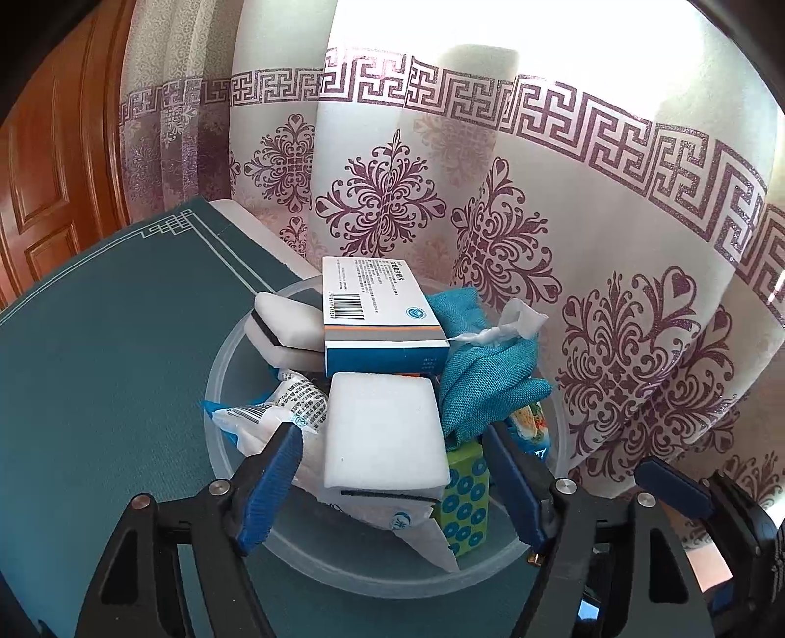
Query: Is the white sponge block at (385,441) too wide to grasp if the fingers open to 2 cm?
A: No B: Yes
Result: B
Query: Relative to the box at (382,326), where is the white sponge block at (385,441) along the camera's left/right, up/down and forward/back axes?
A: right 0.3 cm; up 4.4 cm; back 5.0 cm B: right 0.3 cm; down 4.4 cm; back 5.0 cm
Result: B
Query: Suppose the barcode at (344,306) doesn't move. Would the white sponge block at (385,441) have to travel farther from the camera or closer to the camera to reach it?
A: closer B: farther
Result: B
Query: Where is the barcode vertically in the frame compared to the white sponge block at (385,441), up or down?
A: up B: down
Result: A
